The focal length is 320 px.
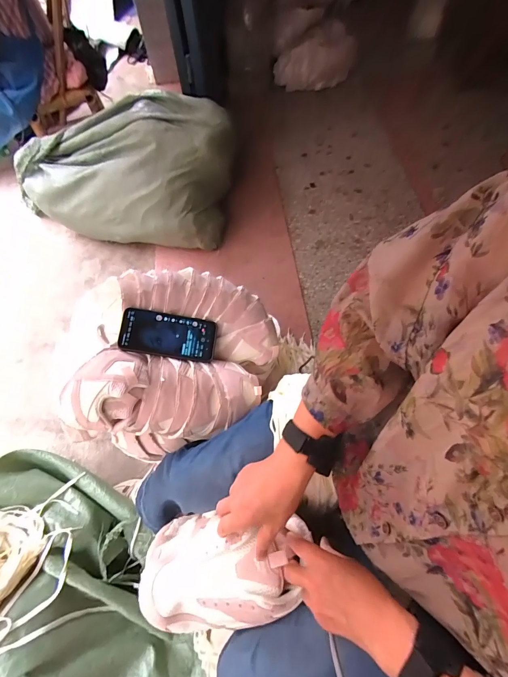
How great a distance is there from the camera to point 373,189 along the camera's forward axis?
130.9 centimetres

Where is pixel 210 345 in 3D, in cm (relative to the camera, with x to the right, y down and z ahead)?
(-8.1, 1.4, 58.8)

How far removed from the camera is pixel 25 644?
53.5 centimetres

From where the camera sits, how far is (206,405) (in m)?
0.532

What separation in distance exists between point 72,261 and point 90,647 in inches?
44.96

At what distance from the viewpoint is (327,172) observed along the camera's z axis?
137.2 cm

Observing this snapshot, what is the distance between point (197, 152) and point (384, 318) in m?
0.933

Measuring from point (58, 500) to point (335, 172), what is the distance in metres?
1.497

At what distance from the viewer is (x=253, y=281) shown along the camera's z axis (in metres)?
1.147

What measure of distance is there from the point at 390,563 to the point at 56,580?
2.082 feet

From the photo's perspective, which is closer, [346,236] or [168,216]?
[168,216]

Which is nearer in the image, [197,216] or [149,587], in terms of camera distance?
[149,587]

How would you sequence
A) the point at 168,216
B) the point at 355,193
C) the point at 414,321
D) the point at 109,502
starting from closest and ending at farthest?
1. the point at 414,321
2. the point at 109,502
3. the point at 168,216
4. the point at 355,193

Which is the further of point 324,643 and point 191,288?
point 191,288

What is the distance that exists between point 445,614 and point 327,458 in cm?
17.7

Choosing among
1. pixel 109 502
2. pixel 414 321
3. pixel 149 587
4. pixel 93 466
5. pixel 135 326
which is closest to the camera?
pixel 414 321

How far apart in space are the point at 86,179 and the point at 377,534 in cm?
118.8

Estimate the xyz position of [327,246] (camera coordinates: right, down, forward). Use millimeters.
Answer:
(272, -344, 1181)

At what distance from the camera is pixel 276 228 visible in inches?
51.74

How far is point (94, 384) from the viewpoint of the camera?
0.484 meters

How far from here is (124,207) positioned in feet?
3.357

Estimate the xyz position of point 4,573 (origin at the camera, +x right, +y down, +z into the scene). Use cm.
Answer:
(-45.0, 42.4, 57.2)

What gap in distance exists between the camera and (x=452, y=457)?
0.783ft
